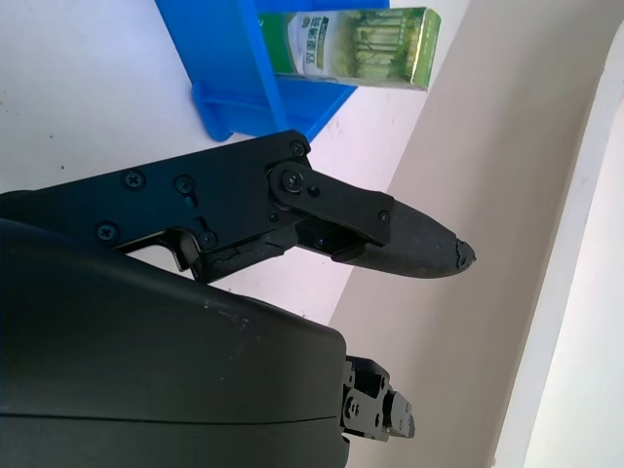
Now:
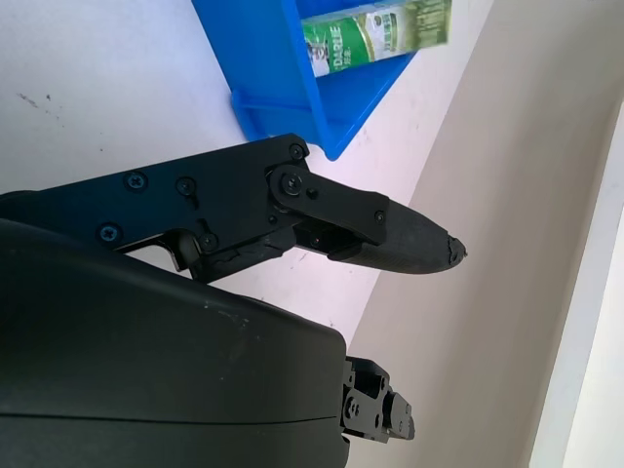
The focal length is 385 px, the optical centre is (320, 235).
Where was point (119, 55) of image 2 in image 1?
[71, 48]
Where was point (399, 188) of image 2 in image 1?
[375, 182]
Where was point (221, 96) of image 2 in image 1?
[182, 90]
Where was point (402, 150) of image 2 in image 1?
[376, 144]
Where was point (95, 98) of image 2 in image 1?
[45, 92]
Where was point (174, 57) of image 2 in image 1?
[131, 50]
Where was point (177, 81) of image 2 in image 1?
[135, 75]
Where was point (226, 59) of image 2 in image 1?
[186, 54]
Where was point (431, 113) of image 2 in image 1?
[407, 107]
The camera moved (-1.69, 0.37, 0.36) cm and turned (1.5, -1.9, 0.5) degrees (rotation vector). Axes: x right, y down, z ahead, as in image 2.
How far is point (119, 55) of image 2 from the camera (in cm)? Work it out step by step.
Same point in image 1: (71, 48)
Lens distortion: small
Corrected for the turn = (71, 48) rotated by (-1.5, 1.9, -0.5) degrees = (90, 66)
Shift in x = 90 - 119 = -29 px
Pixels from centre = 90 - 320 = -230 px
Depth = (focal length * move right - pixels from centre * move ahead) / shift = (385 * (-1.69) - (-230) * 0.36) / (-29) = (-650.65 - (-82.8)) / (-29) = -567.85 / (-29) = 19.6 cm
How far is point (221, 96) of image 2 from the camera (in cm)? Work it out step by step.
Same point in image 1: (182, 90)
Lens distortion: small
Corrected for the turn = (182, 90) rotated by (-1.5, 1.9, -0.5) degrees = (196, 104)
Shift in x = 196 - 221 = -25 px
Pixels from centre = 196 - 320 = -124 px
Depth = (focal length * move right - pixels from centre * move ahead) / shift = (385 * (-1.69) - (-124) * 0.36) / (-25) = (-650.65 - (-44.64)) / (-25) = -606.01 / (-25) = 24.2 cm
